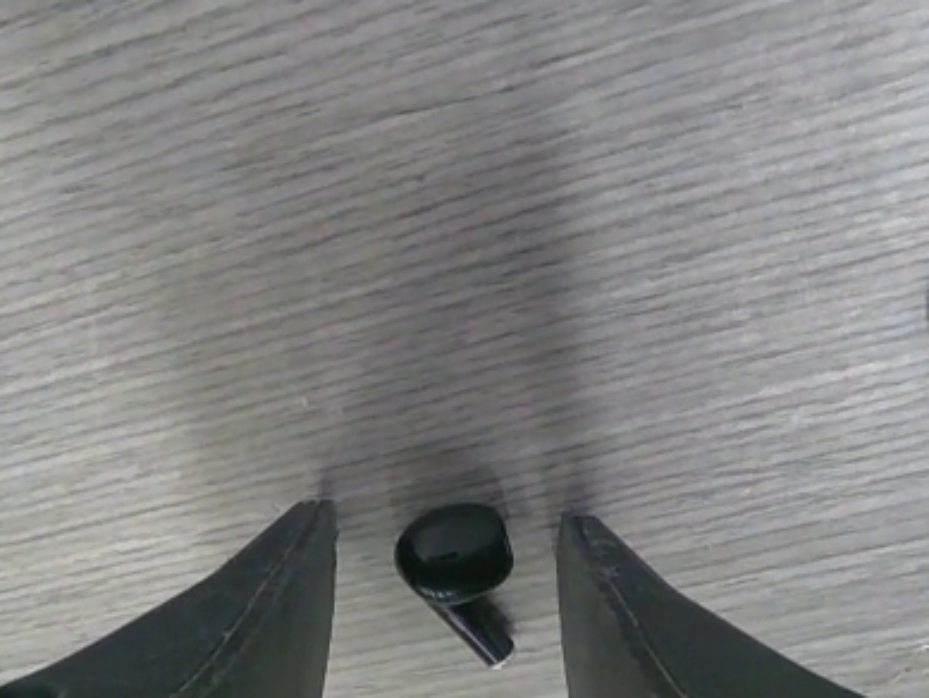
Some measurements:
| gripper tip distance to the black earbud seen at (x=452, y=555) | 0.003m. |
